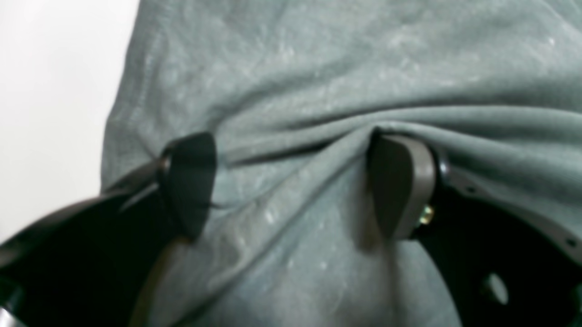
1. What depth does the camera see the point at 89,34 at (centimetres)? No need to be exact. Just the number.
10
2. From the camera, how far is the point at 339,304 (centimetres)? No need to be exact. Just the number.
9
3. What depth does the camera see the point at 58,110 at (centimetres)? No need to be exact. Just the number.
10
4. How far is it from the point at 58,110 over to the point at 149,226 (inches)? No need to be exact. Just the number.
3
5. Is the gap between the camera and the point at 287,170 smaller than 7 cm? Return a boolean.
False
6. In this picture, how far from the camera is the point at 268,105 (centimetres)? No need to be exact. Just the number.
10
